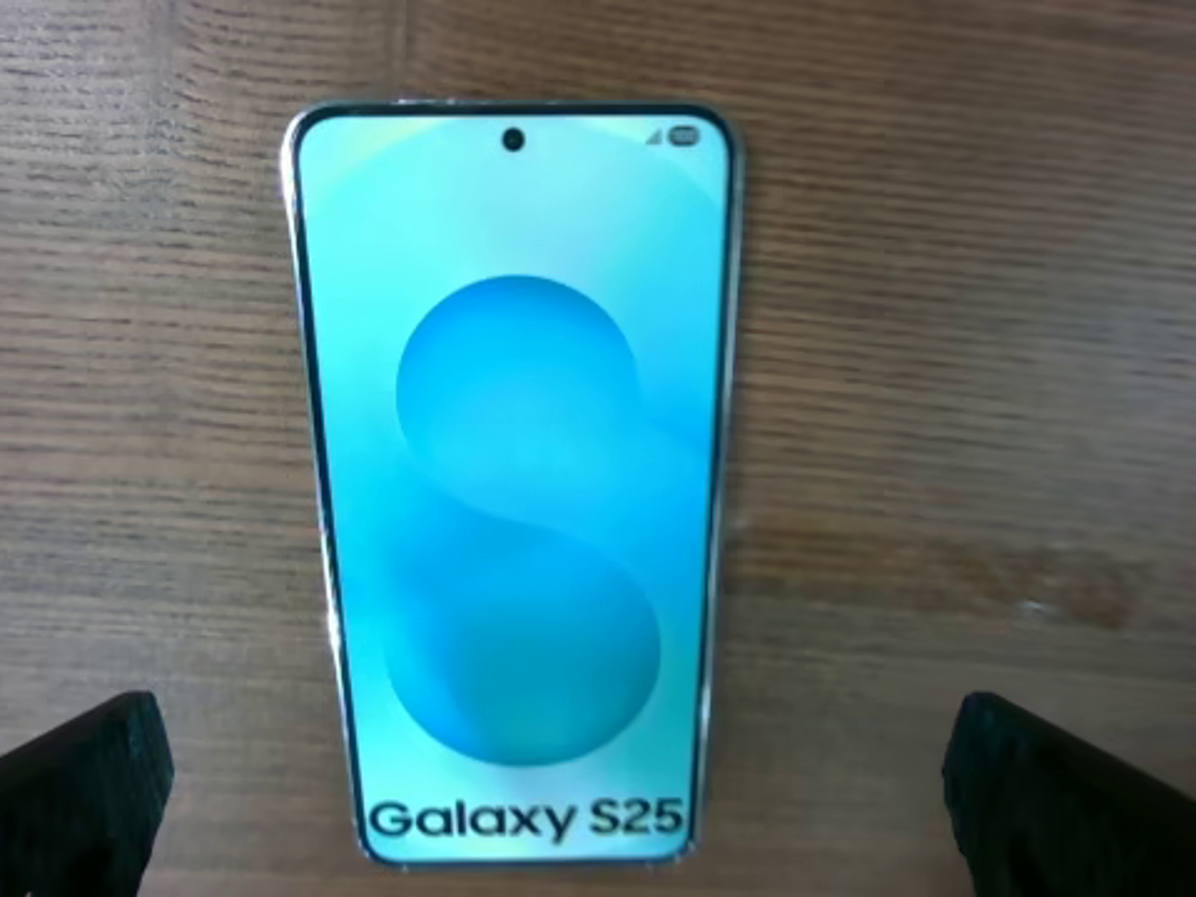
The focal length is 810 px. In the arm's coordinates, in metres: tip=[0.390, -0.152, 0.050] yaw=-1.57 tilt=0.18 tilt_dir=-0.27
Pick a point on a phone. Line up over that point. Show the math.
Phone: at (512, 227)
Spot straight below the gripper: (547, 555)
Offset right in the image: about -0.006 m
Offset up in the image: about 0.057 m
Image right, in the arm's axes = (cos(yaw), sin(yaw)) = (cos(-1.57), sin(-1.57)) = (0.001, -1.000)
Image up, in the arm's axes = (-sin(yaw), cos(yaw)) = (1.000, 0.001)
Move = offset right * image right + offset up * image up = -0.006 * (0.001, -1.000) + 0.057 * (1.000, 0.001) = (0.057, 0.006) m
New position = tip + move = (0.390, -0.152) + (0.057, 0.006) = (0.447, -0.146) m
Length of the move = sqrt(0.057^2 + 0.006^2) = 0.057 m
Lined up before the move (within 0.02 m)? 0.057 >= 0.02, so no
